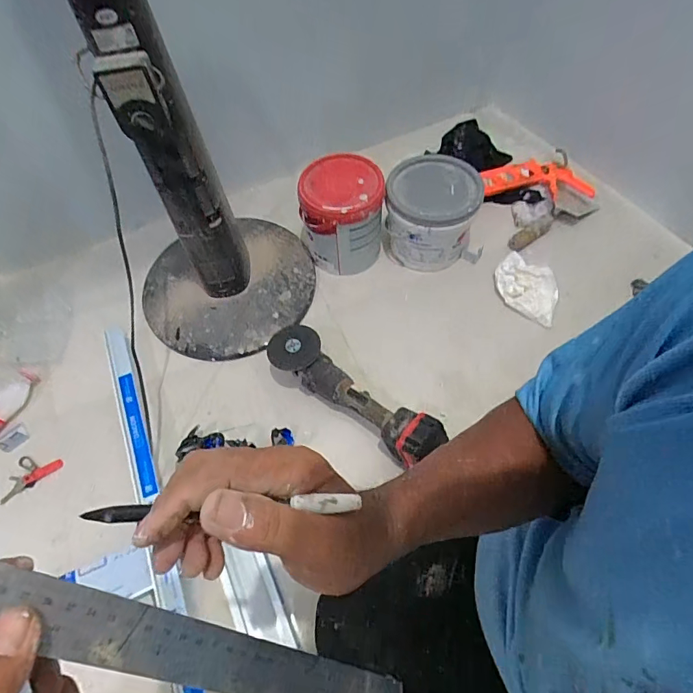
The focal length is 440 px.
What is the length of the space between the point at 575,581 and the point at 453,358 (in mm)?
693

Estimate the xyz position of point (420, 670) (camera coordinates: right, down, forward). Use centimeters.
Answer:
(8.8, 38.7, 53.0)

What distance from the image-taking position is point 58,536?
0.770 meters

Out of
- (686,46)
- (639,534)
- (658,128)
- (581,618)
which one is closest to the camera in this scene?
(639,534)

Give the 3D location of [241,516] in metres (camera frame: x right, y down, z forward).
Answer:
(-0.051, 0.082, 0.215)

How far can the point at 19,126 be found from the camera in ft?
3.064

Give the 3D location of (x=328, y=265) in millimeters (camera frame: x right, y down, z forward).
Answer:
(-43, -188, 1021)

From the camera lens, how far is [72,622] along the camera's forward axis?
0.666 feet

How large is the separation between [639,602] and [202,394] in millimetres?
805

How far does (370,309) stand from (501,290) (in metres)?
0.286

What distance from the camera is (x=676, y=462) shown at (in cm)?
20.5

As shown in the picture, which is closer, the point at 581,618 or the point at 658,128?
the point at 581,618

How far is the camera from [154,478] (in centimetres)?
76.2

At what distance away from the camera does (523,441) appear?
367 mm

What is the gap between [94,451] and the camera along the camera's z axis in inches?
35.09

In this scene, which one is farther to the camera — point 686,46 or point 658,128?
point 658,128

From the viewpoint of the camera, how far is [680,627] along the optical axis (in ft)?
0.617

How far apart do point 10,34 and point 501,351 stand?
1082mm

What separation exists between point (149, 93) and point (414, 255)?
58.7 centimetres

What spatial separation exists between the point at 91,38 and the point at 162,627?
25.75 inches

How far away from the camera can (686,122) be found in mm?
918

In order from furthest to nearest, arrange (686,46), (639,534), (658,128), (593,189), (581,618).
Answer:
(593,189), (658,128), (686,46), (581,618), (639,534)
